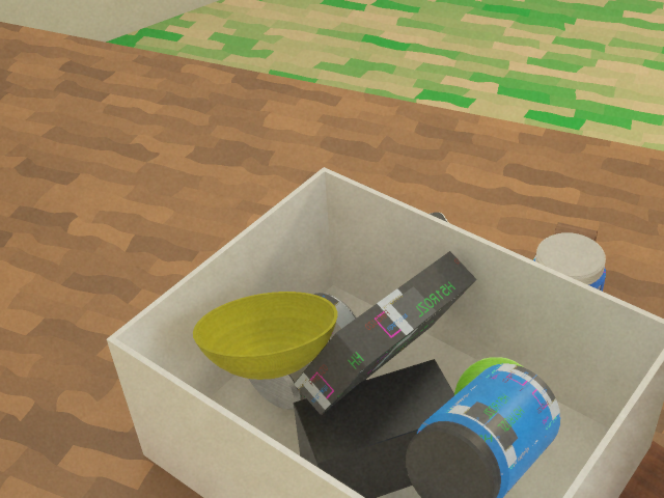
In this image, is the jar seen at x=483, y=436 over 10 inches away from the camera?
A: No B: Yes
B

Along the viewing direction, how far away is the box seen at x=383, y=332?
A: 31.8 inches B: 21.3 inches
A

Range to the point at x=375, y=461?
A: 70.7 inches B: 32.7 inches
B

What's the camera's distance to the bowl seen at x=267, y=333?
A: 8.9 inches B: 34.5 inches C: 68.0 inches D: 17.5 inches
B

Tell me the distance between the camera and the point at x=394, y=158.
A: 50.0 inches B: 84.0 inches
A

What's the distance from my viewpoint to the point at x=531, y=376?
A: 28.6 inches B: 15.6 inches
A

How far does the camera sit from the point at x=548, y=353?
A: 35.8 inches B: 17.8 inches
A

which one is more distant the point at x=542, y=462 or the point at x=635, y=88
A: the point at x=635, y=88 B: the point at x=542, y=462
A

